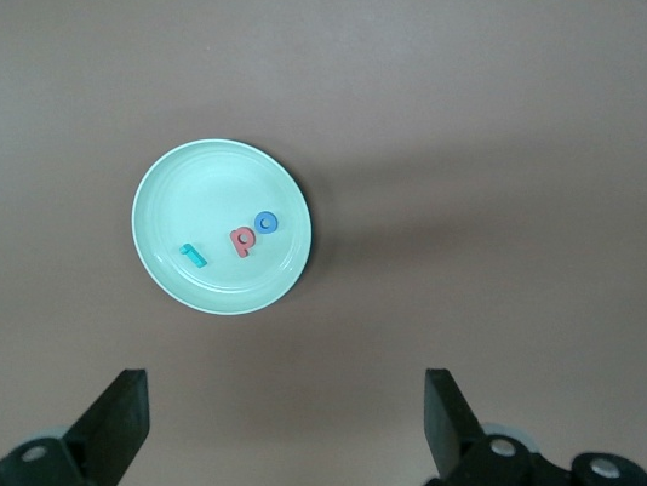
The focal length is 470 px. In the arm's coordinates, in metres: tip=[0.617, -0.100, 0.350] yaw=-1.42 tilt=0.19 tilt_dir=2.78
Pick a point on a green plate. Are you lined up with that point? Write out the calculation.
Green plate: at (165, 222)
Where the gripper would land: (338, 175)
Gap right in the picture ≈ -0.196 m
Gap up in the picture ≈ -0.052 m
Picture right, in the arm's axes = (cos(yaw), sin(yaw)) = (cos(-1.42), sin(-1.42)) = (0.150, -0.989)
Picture up, in the arm's axes = (-sin(yaw), cos(yaw)) = (0.989, 0.150)
Move = gap right × picture right + gap up × picture up = -0.196 × (0.150, -0.989) + (-0.052) × (0.989, 0.150) = (-0.081, 0.186) m
Target = tip + move = (0.617, -0.100) + (-0.081, 0.186) = (0.536, 0.086) m
Distance to move = √((-0.081)² + 0.186²) = 0.203 m
Lined up (within 0.02 m)? 0.203 ≥ 0.02, so no
